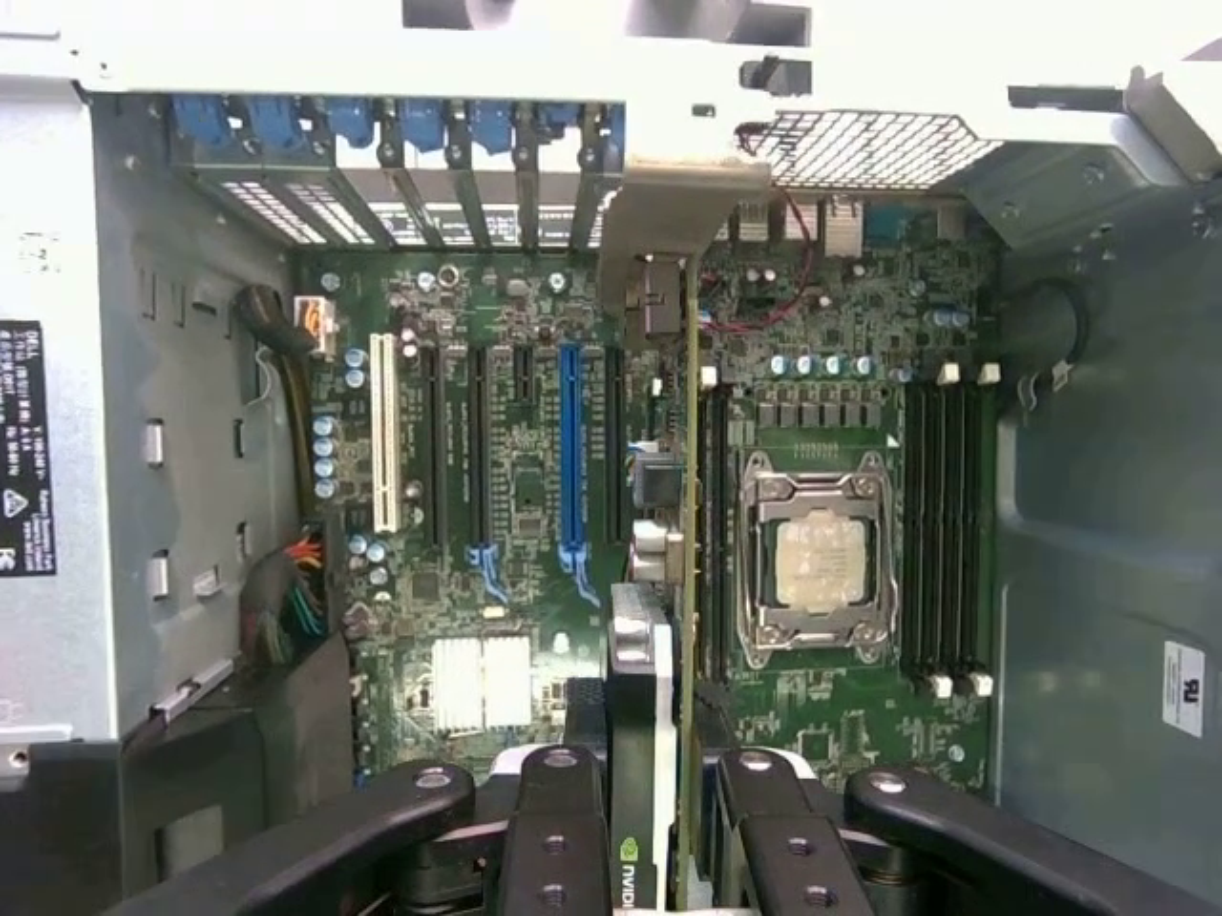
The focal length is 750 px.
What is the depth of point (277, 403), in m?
0.31
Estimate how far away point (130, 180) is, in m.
0.20
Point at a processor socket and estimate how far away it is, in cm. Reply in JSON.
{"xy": [820, 565], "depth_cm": 35.1}
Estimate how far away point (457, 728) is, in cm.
34.3
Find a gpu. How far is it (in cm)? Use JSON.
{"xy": [644, 743], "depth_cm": 12.3}
